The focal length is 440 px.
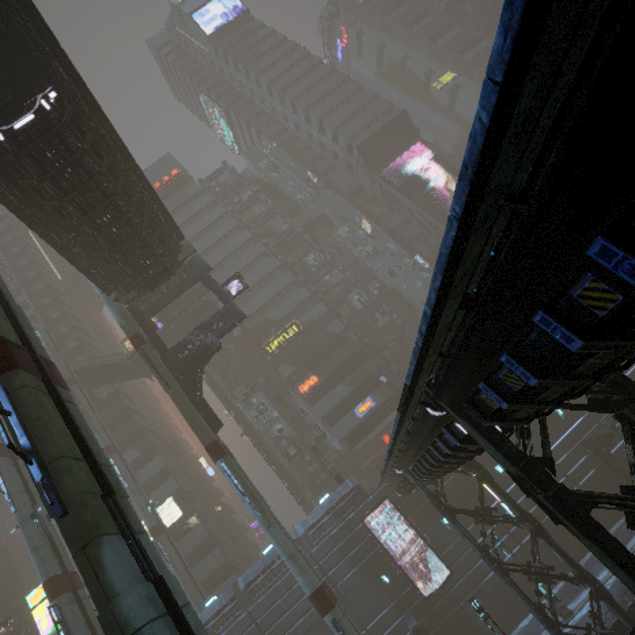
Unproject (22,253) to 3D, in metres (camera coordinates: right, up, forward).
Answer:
(-45.53, 9.84, 63.83)

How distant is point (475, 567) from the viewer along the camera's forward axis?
102 ft

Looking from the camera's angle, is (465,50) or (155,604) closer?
(155,604)

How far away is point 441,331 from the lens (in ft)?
23.2

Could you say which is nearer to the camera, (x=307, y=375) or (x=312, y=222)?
(x=307, y=375)

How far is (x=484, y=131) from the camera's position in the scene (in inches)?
115

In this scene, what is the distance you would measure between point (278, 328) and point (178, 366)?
24.8 m

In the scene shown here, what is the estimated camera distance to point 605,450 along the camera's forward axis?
105 feet

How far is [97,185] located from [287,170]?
161 feet

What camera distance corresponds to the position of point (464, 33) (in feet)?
261

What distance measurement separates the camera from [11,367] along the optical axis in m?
9.40

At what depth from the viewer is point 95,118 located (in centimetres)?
1818

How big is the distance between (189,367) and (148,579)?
1945 cm

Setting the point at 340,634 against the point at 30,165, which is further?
the point at 340,634

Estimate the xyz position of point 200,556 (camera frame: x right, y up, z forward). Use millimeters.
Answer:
(-12437, -25199, 44475)

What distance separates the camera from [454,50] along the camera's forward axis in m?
78.0

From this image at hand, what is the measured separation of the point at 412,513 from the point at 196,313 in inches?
1167

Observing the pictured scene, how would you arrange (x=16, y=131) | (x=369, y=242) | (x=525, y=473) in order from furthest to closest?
(x=369, y=242)
(x=16, y=131)
(x=525, y=473)

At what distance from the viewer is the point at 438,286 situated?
4.76 metres

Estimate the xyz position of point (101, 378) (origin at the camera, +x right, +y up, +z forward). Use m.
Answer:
(-25.12, -7.07, 48.38)

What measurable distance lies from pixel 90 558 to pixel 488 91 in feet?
30.0

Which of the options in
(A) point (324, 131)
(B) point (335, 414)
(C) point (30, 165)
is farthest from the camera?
(A) point (324, 131)

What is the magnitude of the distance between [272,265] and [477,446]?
4614cm
